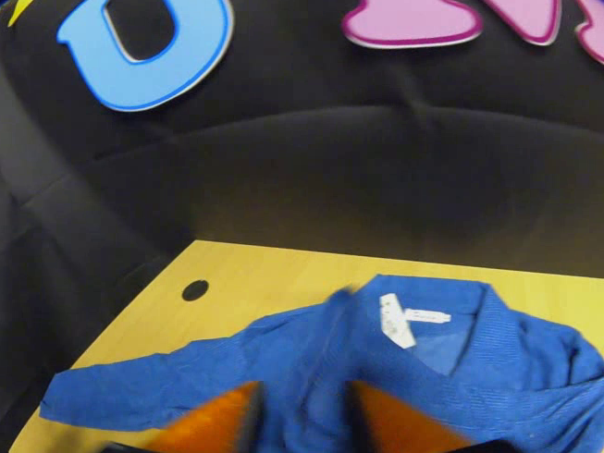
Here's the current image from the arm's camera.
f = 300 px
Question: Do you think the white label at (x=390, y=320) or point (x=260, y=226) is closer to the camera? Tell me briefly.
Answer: the white label at (x=390, y=320)

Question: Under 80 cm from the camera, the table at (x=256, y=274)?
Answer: yep

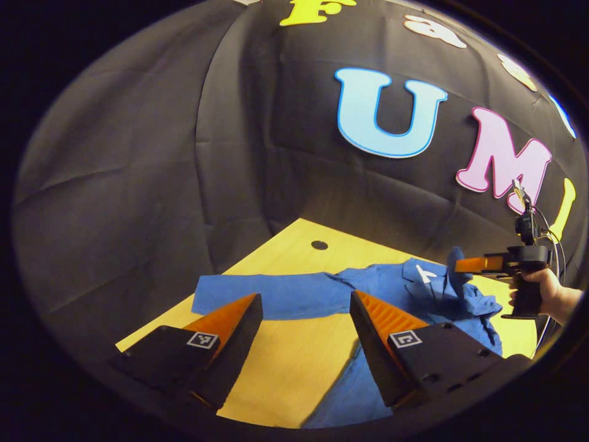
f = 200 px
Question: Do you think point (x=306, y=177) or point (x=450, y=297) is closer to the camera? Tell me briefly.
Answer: point (x=450, y=297)

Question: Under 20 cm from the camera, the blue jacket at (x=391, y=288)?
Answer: nope

